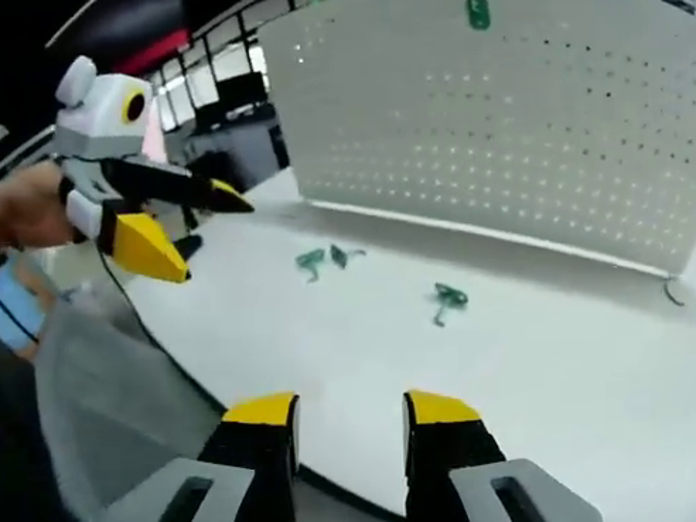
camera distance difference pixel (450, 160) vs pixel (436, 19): 11.8 centimeters
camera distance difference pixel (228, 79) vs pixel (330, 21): 207.8 centimeters
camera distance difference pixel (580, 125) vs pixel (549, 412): 4.6 centimeters
